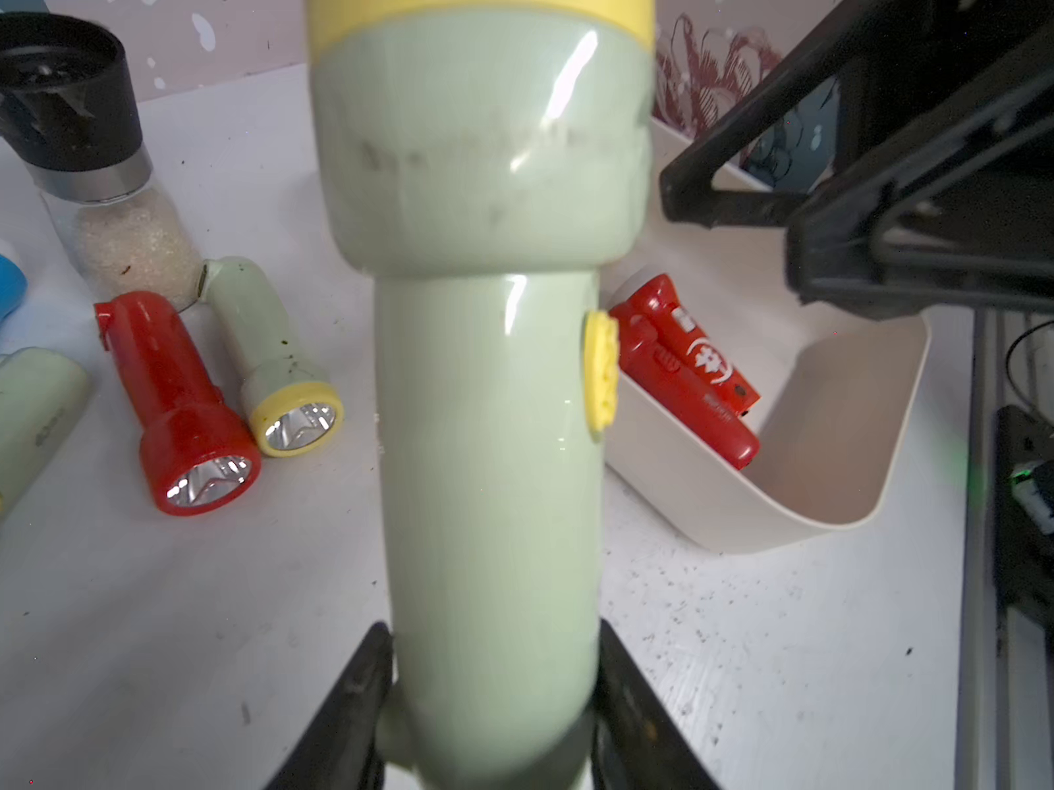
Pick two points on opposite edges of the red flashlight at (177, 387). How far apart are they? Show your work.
True span: about 12.2 cm
Edges: (146, 292), (216, 507)
Span in the image = sqrt((216 - 146)^2 + (507 - 292)^2) = 226 px
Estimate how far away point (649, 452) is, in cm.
23.8
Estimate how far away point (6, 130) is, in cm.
18.8
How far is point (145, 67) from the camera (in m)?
0.406
